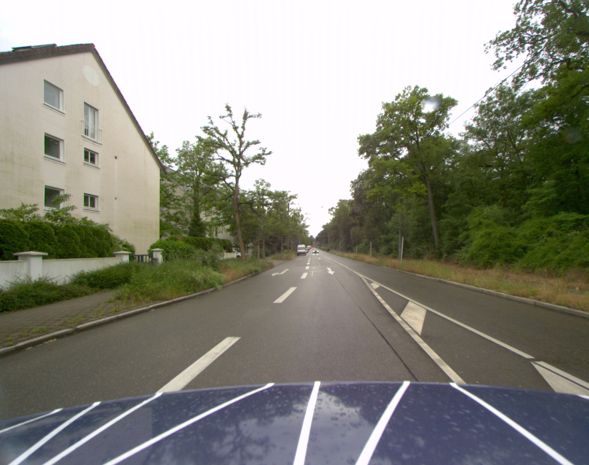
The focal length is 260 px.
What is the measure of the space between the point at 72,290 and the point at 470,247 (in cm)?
2274

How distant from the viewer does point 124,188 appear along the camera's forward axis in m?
19.4

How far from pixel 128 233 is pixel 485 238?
24384 mm

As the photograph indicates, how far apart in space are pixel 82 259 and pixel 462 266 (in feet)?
73.8

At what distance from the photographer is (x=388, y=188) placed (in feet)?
83.0

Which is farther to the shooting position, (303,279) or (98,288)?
(303,279)

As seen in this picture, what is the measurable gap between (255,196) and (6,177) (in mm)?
11558

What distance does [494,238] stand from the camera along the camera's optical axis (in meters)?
16.1

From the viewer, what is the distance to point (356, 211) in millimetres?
63547

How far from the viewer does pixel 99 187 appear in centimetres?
1763

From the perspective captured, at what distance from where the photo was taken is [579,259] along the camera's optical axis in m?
11.0

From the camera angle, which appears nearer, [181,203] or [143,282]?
[143,282]

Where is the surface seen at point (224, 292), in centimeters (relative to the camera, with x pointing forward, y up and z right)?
(1084, -243, -275)

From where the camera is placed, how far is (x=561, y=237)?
1260cm

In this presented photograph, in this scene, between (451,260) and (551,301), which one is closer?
(551,301)

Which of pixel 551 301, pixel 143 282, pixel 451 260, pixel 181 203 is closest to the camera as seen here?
pixel 551 301

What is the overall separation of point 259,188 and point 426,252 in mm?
19555

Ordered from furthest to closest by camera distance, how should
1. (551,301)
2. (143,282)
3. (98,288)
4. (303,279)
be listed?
1. (303,279)
2. (98,288)
3. (143,282)
4. (551,301)

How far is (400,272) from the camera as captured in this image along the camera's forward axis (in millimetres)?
16913

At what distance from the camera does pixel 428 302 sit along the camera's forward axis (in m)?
7.67

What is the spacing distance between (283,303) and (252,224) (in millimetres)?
14850

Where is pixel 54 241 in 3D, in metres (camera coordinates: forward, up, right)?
(9.95, -0.36, -8.19)

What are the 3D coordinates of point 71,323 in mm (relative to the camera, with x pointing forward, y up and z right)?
(6202, -2030, -4861)
